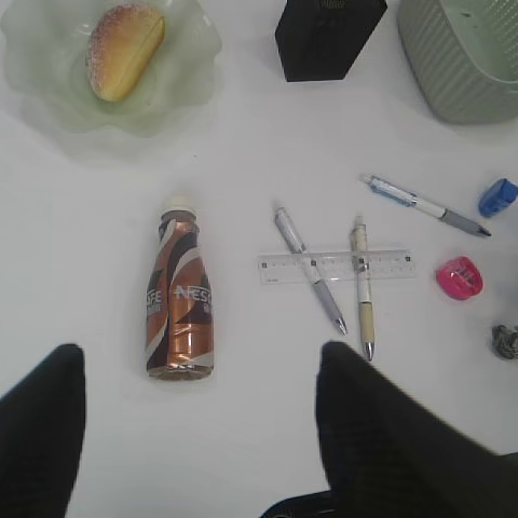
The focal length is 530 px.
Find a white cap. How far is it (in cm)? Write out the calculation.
Location: (177, 202)
Endpoints: (163, 203), (192, 205)
Size in the image = √((192 - 163)² + (205 - 203)²) = 29 px
Real size ≈ 2.7 cm
Depth = focal length × real size / size in the image = 530 × 2.7 / 29 = 49.3 cm
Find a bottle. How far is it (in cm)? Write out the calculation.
Location: (180, 299)
Endpoints: (148, 288), (209, 288)
Size in the image = 209 - 148 = 61 px
Real size ≈ 5.2 cm
Depth = focal length × real size / size in the image = 530 × 5.2 / 61 = 45.2 cm
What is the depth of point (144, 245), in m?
0.51
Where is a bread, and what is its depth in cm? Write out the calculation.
Location: (127, 37)
Endpoints: (93, 33), (147, 65)
Size in the image = √((147 - 93)² + (65 - 33)²) = 63 px
Real size ≈ 6.0 cm
Depth = focal length × real size / size in the image = 530 × 6.0 / 63 = 50.5 cm
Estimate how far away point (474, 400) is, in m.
0.50
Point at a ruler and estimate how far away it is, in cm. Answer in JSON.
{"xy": [281, 269], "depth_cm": 51.7}
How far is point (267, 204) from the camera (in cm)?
54.6
